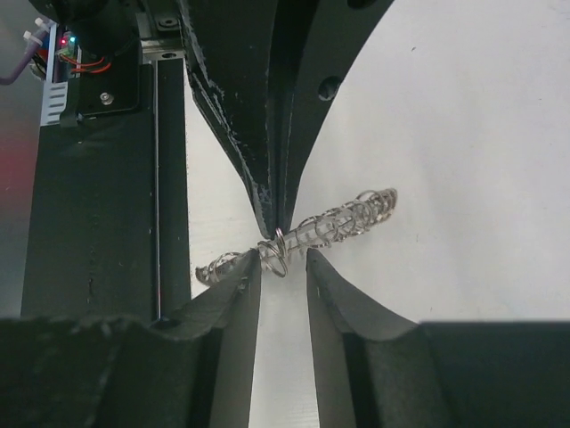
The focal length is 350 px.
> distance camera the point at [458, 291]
32.5 cm
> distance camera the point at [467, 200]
34.9 cm
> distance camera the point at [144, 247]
34.8 cm
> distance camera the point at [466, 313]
32.0 cm
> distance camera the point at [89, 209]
35.9 cm
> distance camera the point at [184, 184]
36.9 cm
